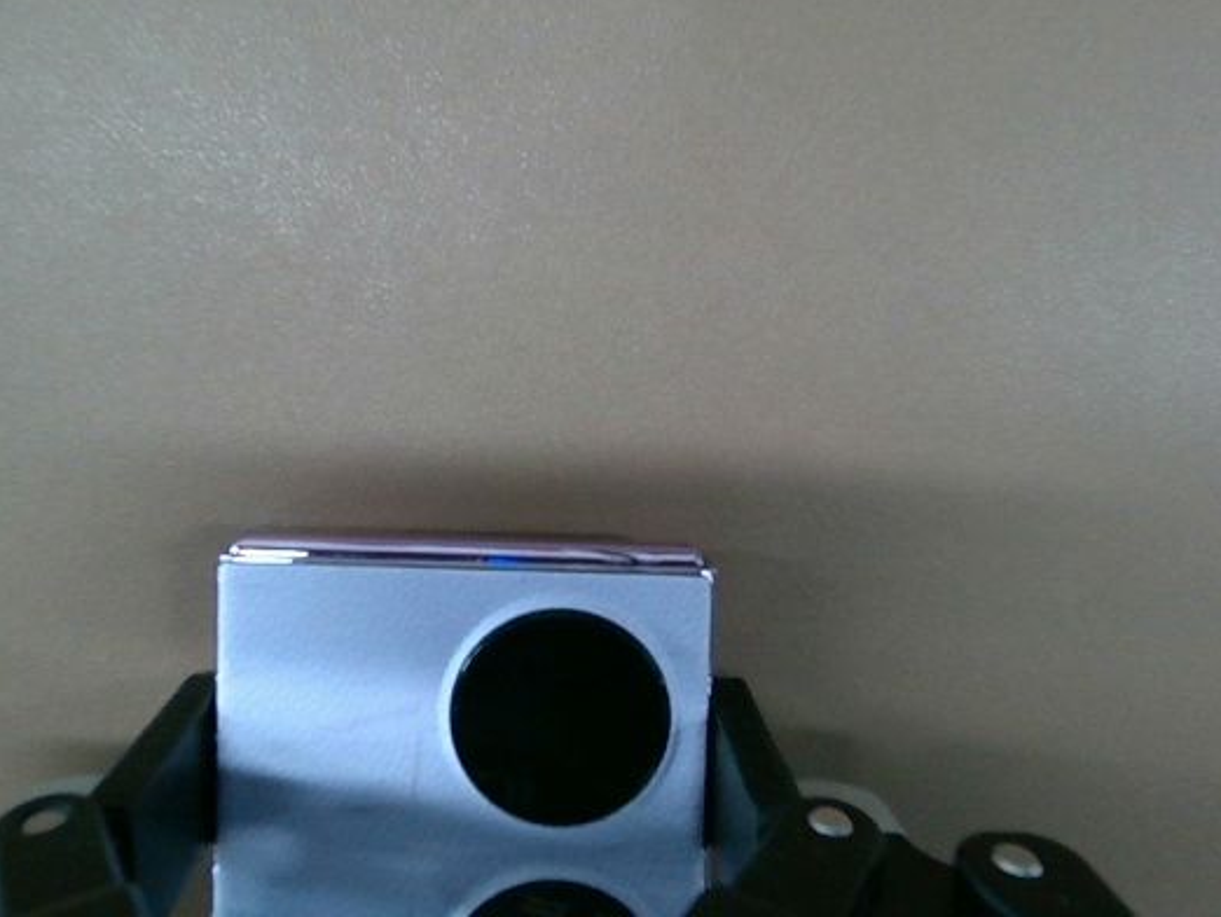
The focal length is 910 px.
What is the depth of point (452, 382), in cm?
15.3
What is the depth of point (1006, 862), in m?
0.098
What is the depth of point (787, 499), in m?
0.157
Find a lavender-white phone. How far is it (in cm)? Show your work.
Location: (466, 693)
Endpoints: (217, 724), (704, 729)
Span in the image = sqrt((704 - 217)^2 + (729 - 724)^2) = 487 px
Physical span: about 7.0 cm
Depth = focal length * physical span / span in the image = 910 * 7.0 / 487 = 13.1 cm
